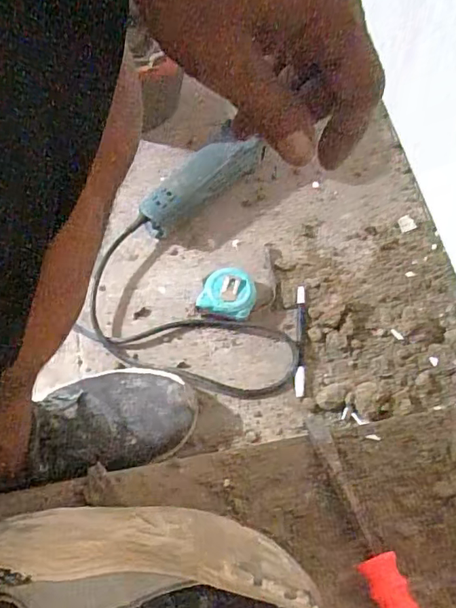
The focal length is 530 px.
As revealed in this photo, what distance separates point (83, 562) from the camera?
39.7 cm

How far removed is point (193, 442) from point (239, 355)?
0.117m

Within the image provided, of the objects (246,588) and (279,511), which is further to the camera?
(279,511)

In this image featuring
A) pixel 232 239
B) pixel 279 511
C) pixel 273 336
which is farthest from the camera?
pixel 232 239

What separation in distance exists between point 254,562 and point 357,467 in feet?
0.520

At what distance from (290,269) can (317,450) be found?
0.270 m

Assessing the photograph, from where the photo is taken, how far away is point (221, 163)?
715 mm

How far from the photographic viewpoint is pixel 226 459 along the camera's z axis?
516 mm

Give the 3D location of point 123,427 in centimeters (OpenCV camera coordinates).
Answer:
(-11.2, 13.2, 56.6)

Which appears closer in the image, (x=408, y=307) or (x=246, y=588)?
(x=246, y=588)

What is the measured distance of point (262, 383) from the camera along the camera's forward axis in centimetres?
63.4

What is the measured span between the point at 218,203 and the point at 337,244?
173 mm

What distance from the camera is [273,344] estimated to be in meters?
0.651

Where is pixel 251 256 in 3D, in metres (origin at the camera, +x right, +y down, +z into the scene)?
(0.032, -0.064, 0.714)

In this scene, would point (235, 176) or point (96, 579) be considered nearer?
point (96, 579)

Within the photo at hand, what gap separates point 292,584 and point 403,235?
499 millimetres

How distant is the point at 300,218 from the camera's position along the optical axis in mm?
739

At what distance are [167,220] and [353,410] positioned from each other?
336 mm

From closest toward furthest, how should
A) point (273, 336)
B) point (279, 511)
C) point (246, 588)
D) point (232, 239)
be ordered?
point (246, 588), point (279, 511), point (273, 336), point (232, 239)

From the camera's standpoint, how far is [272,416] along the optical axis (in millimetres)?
620

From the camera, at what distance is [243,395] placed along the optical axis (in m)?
0.629

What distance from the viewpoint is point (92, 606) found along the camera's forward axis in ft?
1.277

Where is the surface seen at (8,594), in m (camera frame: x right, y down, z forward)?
(-0.160, 0.212, 0.387)
